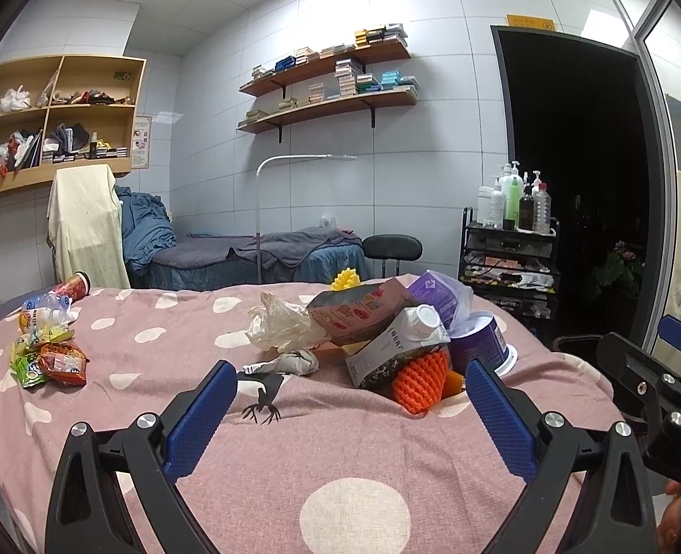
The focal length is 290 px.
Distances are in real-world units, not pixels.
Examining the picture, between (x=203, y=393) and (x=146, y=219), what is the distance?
2384 mm

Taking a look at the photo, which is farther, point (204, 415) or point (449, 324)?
point (449, 324)

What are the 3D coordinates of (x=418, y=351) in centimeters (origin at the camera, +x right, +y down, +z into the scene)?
(7.5, 7.2, 26.2)

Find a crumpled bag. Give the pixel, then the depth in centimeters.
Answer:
(282, 325), 29.1 centimeters

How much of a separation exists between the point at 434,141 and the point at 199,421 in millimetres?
1541

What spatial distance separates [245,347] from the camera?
1.294 ft

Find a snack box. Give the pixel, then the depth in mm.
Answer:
(360,313), 292 mm

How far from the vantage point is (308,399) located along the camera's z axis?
9.70 inches

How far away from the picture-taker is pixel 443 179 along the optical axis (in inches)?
52.64

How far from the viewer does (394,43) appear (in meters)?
1.095

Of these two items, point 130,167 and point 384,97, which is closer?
point 384,97

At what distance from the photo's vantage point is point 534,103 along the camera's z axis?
1.024m

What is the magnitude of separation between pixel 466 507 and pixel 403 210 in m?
1.476

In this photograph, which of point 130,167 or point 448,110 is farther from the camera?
point 130,167

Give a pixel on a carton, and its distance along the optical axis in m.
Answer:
[397, 346], 0.273 m

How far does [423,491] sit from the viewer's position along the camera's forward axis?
0.139 m

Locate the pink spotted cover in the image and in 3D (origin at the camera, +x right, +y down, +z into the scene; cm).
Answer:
[351,460], at (0.7, 13.4, 17.8)

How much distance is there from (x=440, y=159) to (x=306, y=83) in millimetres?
1049

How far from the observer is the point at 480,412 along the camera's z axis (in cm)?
9.0

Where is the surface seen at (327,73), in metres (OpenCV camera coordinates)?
(-0.100, -1.301, 1.485)

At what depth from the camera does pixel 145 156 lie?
2.266m

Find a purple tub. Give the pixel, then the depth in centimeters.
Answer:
(483,343), 27.7 centimeters

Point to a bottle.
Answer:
(43, 306)
